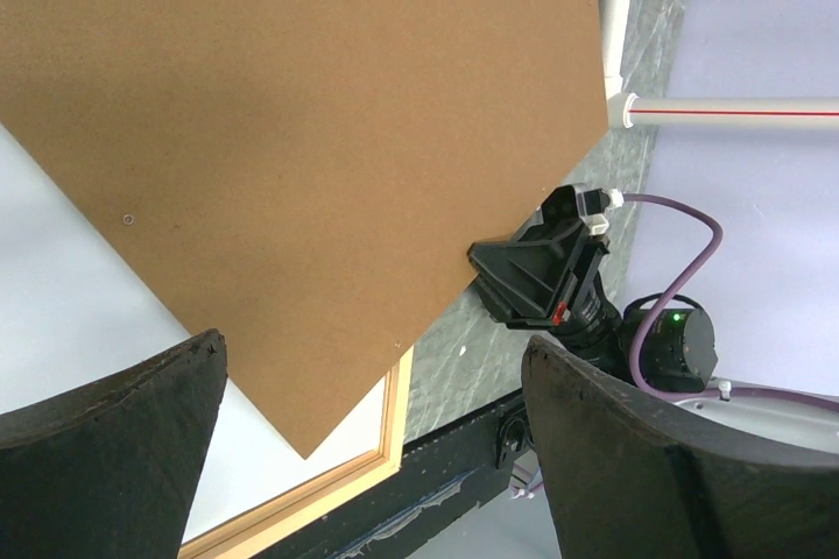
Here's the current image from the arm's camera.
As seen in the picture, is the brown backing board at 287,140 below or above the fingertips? above
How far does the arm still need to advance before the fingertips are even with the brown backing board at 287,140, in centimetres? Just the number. 13.7
